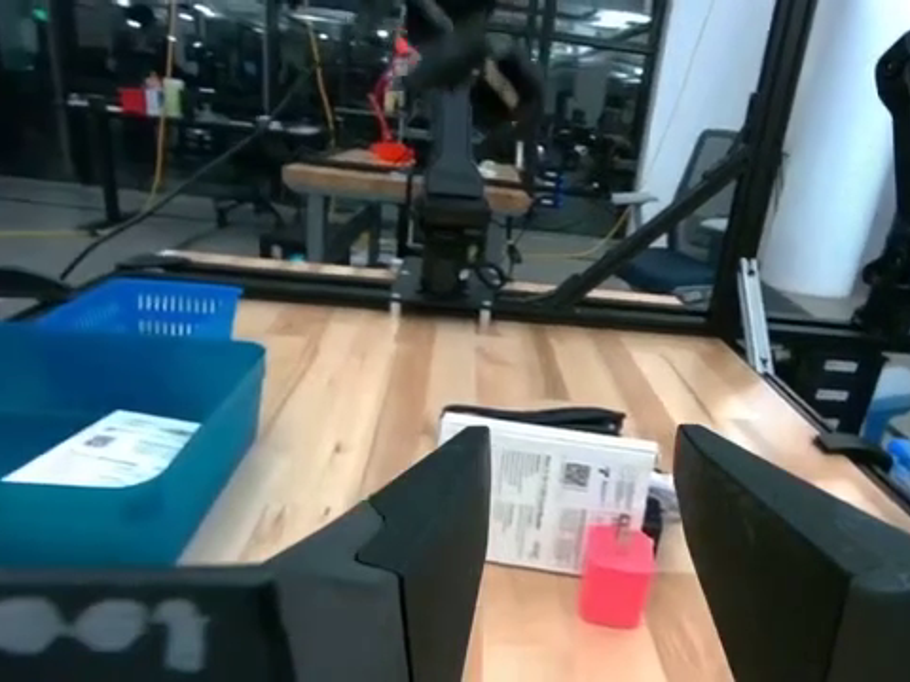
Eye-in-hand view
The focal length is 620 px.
If the pink plug must end up exactly halfway across the photo, which way does it travel, right or left? Answer in JSON. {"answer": "left"}
To slide the pink plug to the nearest side edge of the photo, which way should it move, left or right? Answer in JSON. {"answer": "right"}
